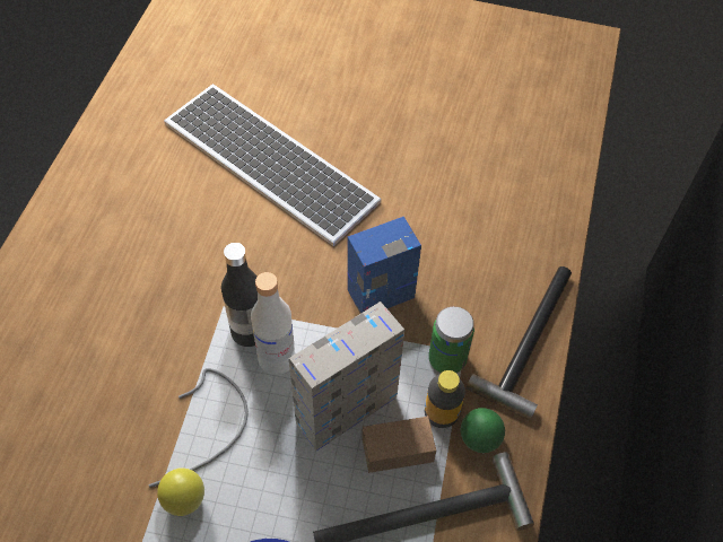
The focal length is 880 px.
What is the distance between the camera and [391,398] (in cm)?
137.1

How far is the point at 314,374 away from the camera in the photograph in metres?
1.164

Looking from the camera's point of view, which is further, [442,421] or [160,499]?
[442,421]

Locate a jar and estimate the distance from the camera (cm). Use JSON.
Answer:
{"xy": [451, 339], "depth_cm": 131.3}

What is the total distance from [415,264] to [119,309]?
19.66 inches

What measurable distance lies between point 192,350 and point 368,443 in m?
0.337

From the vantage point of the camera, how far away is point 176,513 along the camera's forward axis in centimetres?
124.0

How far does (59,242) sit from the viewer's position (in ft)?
5.048

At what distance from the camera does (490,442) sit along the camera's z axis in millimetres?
1292

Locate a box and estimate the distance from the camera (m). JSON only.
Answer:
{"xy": [383, 264], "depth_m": 1.353}

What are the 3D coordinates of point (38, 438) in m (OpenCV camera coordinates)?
(-0.491, 0.255, 1.339)

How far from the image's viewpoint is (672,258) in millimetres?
2203

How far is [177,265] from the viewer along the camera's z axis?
1.516 metres

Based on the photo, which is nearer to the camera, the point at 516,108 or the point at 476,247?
the point at 476,247

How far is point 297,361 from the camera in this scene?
3.851ft

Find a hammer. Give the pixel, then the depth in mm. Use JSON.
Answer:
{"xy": [441, 508], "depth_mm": 1264}

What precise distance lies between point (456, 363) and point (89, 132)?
2.756ft

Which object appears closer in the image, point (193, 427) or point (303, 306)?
point (193, 427)

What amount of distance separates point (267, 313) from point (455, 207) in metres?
0.483

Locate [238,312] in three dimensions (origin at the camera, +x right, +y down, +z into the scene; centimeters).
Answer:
(-18.7, 6.3, 133.9)
